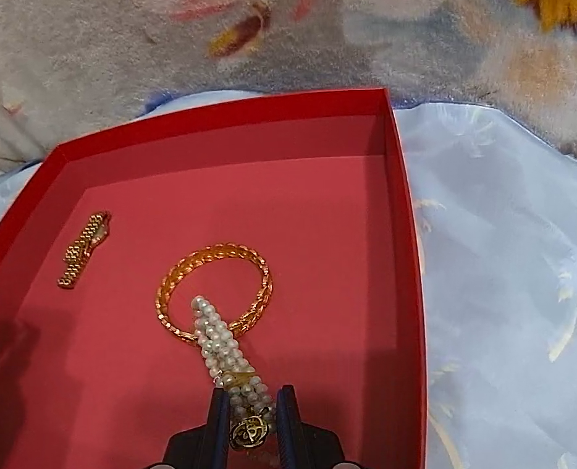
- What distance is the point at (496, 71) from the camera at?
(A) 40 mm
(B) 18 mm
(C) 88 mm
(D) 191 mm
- (D) 191 mm
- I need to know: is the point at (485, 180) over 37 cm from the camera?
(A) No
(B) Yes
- (A) No
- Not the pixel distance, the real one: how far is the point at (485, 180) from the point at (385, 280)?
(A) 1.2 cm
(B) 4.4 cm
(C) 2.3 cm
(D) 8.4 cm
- (D) 8.4 cm
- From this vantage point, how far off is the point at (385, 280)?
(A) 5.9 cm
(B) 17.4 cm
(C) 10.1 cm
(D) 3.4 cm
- (B) 17.4 cm
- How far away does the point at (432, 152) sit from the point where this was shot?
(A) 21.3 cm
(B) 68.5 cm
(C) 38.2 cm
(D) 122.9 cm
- (A) 21.3 cm
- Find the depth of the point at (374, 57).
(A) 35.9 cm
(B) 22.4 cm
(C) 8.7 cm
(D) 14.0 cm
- (B) 22.4 cm
